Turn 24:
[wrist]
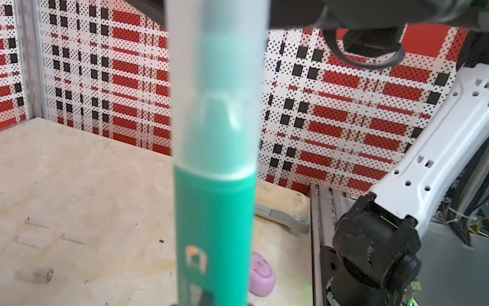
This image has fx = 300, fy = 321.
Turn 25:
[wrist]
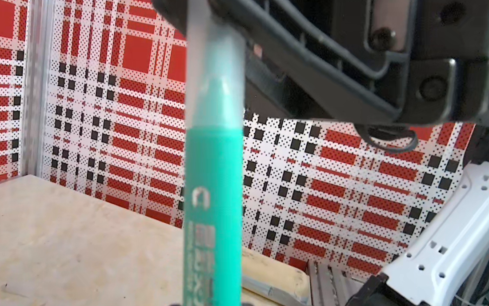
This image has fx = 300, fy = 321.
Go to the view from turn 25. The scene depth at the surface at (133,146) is 70.6 cm.
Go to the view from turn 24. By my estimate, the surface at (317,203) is 65.2 cm from the camera.
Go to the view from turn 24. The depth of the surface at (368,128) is 65.8 cm.
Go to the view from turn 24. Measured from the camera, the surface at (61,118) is 76.7 cm away.
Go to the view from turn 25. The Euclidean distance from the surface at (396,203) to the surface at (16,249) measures 70.6 cm.
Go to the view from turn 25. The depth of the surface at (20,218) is 52.6 cm.
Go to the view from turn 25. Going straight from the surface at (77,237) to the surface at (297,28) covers 58.0 cm.
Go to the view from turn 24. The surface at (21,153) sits 56.2 cm from the camera.
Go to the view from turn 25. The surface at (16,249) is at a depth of 45.1 cm.
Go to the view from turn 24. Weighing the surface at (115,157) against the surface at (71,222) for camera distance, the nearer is the surface at (71,222).
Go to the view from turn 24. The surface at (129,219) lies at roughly 47.4 cm from the camera.
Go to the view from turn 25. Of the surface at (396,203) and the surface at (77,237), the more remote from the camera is the surface at (396,203).
